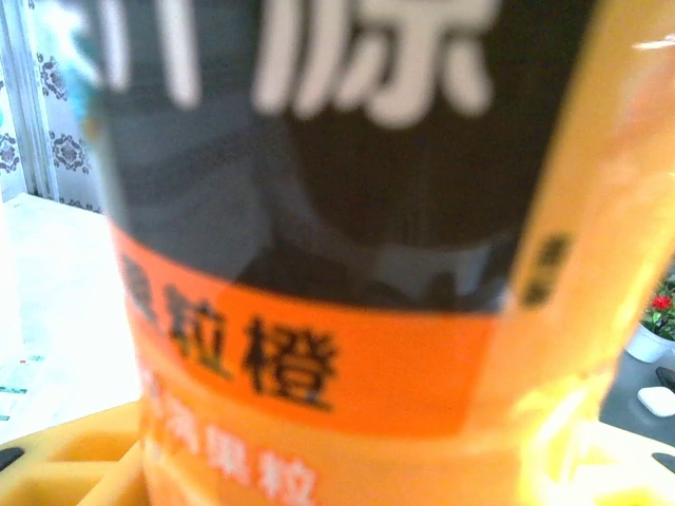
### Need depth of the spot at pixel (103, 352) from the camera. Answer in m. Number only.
0.501

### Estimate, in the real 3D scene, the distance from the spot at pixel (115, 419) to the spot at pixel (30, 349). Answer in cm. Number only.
52.6

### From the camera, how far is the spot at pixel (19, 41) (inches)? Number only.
26.2

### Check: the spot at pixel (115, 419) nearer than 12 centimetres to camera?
yes

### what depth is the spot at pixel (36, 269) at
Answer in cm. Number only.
59.8

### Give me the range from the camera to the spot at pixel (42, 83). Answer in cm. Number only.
71.0

